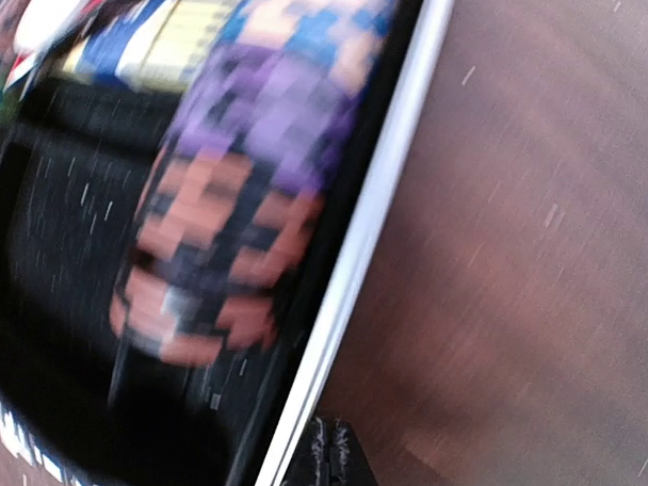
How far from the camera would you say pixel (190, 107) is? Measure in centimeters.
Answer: about 6.8 centimeters
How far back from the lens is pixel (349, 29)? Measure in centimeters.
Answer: about 6.5 centimeters
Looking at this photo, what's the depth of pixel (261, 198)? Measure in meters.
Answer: about 0.066 meters
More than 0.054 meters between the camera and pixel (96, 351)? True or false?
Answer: true
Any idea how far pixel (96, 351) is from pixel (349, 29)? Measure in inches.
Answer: about 4.9 inches
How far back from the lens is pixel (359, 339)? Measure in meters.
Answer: about 0.096 meters
